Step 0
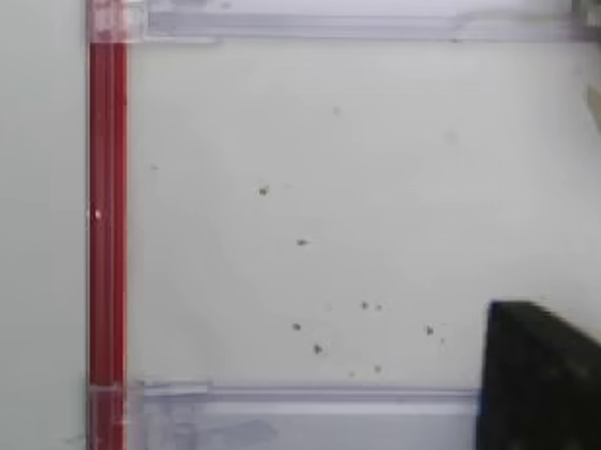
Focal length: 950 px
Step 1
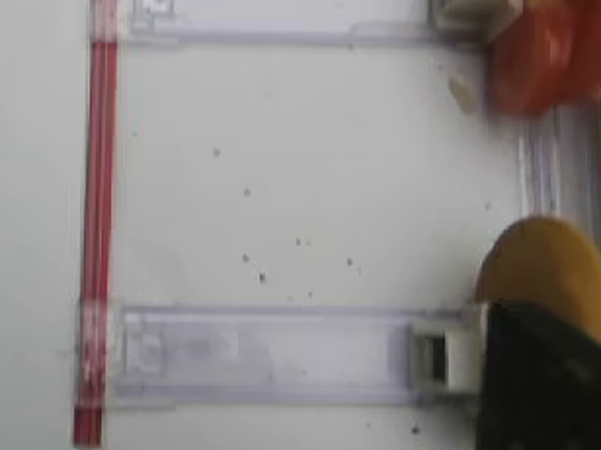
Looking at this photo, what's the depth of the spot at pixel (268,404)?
Roughly 35.5 cm from the viewpoint.
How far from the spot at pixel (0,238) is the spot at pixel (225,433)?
Estimated: 10.9 cm.
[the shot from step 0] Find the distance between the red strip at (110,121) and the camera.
26.0 cm.
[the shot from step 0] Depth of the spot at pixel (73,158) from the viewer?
The camera is 26.1 cm from the spot at pixel (73,158).
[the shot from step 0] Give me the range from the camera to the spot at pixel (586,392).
It's 9.9 cm away.
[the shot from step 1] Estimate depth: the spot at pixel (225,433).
Roughly 35.2 cm.
